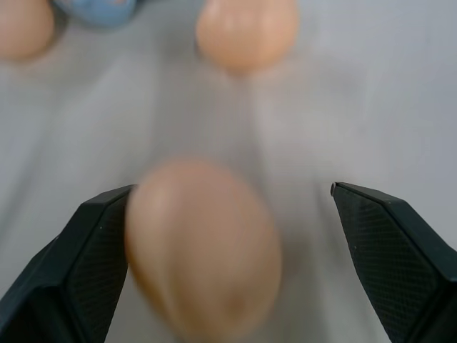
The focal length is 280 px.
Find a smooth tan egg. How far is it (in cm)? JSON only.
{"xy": [203, 246], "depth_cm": 7.1}
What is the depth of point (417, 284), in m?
0.06
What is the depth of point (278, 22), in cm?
11.7
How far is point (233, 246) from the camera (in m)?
0.07
